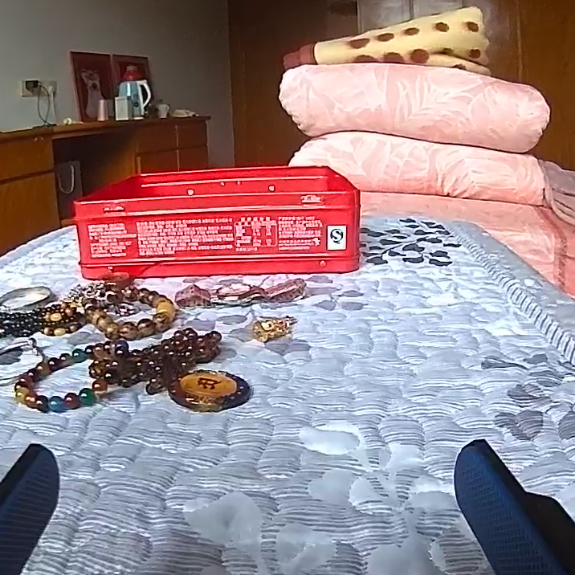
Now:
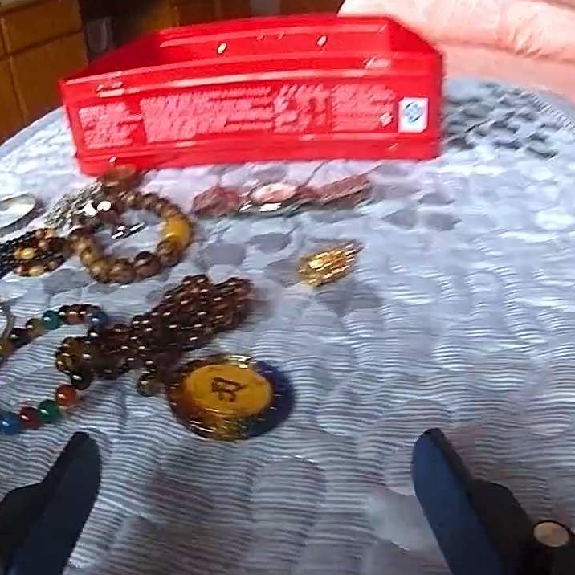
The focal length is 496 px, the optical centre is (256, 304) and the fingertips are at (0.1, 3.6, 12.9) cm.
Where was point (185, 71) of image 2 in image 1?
[170, 202]
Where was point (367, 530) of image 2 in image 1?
[301, 445]
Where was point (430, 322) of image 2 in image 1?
[342, 356]
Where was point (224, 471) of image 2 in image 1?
[209, 424]
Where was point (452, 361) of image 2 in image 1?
[357, 373]
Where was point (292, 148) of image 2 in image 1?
[247, 263]
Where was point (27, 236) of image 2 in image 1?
[52, 307]
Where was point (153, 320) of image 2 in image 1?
[157, 350]
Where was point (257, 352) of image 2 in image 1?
[226, 370]
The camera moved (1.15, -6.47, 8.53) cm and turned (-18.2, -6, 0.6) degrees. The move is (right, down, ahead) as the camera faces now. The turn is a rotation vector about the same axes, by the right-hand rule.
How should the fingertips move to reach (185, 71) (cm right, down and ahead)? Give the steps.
Same point in image 1: (170, 202)
Lens distortion: too large to triangulate
Estimated depth ≈ 27.2 cm
Right of the camera ≈ -4.2 cm
Down from the camera ≈ -14.0 cm
From the fingertips = (right, down, depth) − fingertips = (-4.2, -14.0, 27.2) − (0.1, 3.6, 12.9) = (-4.3, -17.6, 14.3) cm
Between the fingers? no
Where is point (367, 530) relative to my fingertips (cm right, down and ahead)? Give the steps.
Same point in image 1: (301, 445)
Lens distortion: noticeable, but triangulation still works here
With the camera's turn undone = (301, 445) rotated by (18.2, 6, -0.6) degrees = (352, 284)
Shift in y = 284 − 530 = -246 px
Pixels from centre = 284 − 304 = -20 px
Depth = (focal length × move down − pixels from centre × move ahead) ÷ shift = (496 × (-6.47) − (-20) × 8.53) ÷ (-246) = (-3209.12 − (-170.6)) ÷ (-246) = -3038.52 ÷ (-246) = 12.4 cm
Right of the camera ≈ 3.1 cm
Down from the camera ≈ 6.2 cm
From the fingertips = (right, down, depth) − fingertips = (3.1, 6.2, 12.4) − (0.1, 3.6, 12.9) = (3.0, 2.6, -0.5) cm
Between the fingers? no
